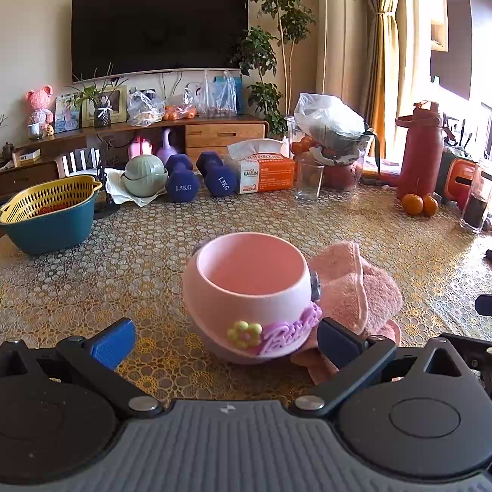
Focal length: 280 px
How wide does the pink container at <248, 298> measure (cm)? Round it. about 9 cm
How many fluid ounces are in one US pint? 16 fluid ounces
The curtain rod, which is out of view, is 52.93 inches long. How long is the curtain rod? 52.93 inches
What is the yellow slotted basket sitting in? The yellow basket is sitting in a teal-blue basin.
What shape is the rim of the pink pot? The rim of the pink pot is round.
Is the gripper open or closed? The gripper is open, with its jaws apart.
